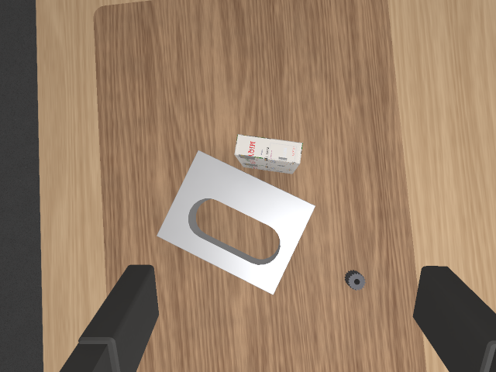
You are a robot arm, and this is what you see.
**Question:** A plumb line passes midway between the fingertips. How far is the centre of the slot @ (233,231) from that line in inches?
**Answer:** Around 2.1 inches.

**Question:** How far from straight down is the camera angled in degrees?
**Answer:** Around 5 deg.

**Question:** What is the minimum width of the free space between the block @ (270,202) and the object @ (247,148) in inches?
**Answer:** Around 0.3 inches.

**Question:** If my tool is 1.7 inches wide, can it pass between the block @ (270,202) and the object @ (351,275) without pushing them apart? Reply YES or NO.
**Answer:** YES.

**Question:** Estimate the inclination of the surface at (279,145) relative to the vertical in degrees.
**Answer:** Around 90 deg.

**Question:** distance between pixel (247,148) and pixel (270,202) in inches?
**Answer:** Around 3.9 inches.

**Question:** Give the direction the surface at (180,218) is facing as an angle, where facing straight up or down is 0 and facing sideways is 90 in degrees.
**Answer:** Around 0 deg.

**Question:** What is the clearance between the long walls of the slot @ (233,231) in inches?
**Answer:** Around 2.1 inches.

